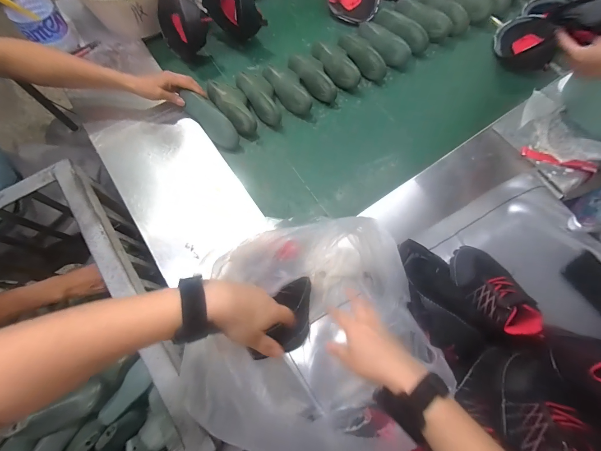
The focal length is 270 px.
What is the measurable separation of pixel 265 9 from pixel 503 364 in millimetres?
1085

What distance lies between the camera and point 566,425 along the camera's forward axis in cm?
36.9

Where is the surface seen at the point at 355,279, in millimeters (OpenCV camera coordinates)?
(110, 109, 550)

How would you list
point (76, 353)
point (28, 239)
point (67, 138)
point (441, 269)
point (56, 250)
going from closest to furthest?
point (76, 353) < point (441, 269) < point (28, 239) < point (56, 250) < point (67, 138)

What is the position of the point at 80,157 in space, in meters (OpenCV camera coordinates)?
(-0.606, -0.189, 0.758)

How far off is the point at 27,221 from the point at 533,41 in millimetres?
1492

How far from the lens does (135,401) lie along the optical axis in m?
0.682

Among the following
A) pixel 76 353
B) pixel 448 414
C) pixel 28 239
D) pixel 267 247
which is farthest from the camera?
pixel 28 239

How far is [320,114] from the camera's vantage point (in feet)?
2.460

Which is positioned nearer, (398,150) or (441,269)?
(441,269)

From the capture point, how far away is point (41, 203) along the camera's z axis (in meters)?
0.688

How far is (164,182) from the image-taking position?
0.643 meters

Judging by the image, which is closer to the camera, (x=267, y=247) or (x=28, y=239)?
(x=267, y=247)

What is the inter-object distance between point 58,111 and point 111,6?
3.324ft

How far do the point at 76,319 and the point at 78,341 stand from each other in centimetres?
2.1

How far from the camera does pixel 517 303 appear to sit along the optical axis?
0.475 m

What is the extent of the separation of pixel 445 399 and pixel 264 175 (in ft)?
1.818

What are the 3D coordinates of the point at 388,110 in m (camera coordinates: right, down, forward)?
(0.246, -0.322, 0.771)

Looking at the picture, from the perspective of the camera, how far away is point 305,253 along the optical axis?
17.40 inches

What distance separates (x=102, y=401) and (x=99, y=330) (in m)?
0.664

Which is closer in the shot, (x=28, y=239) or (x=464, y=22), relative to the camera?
(x=28, y=239)

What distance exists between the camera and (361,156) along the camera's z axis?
691 millimetres

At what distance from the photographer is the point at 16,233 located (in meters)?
0.672
